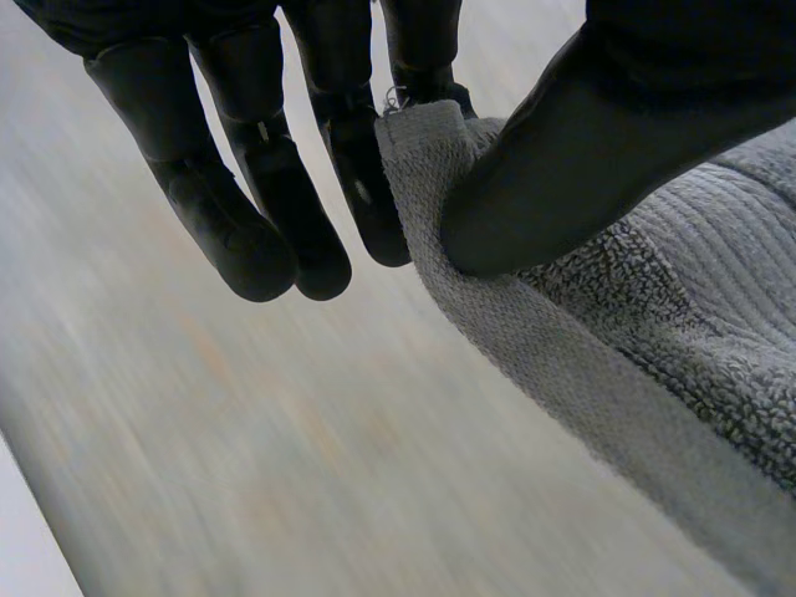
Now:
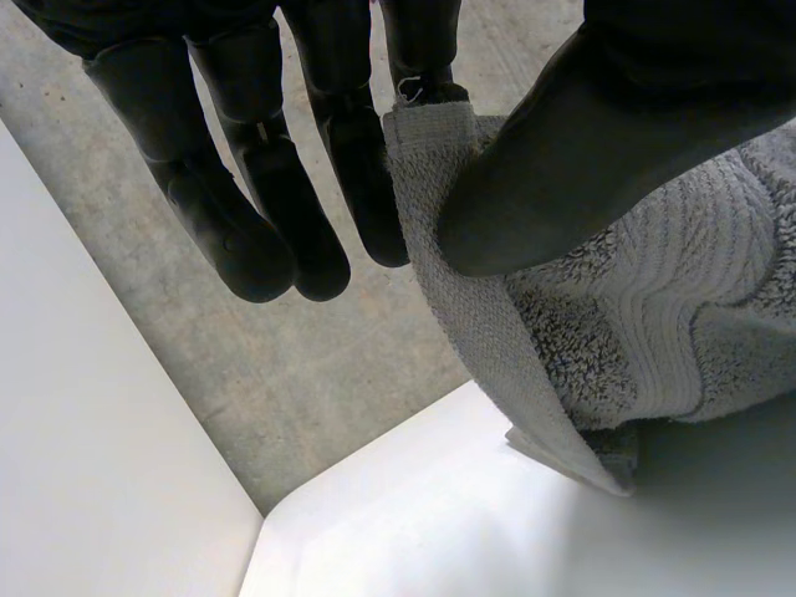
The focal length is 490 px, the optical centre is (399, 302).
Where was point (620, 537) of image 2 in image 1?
out of view
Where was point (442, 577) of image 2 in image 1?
out of view
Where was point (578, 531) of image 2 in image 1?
out of view
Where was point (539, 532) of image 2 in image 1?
out of view
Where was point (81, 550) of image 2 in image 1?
out of view
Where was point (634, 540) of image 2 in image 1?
out of view
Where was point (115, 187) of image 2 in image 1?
[165, 574]
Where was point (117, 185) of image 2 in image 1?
[168, 571]
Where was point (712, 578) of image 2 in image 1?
out of view
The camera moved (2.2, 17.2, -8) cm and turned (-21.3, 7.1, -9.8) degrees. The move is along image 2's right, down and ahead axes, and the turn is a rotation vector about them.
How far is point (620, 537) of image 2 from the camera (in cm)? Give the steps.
In image 1: out of view, so can't triangulate
Depth by eye ≈ 25.8 cm
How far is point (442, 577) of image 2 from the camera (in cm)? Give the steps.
In image 1: out of view, so can't triangulate
Depth by eye ≈ 31.2 cm
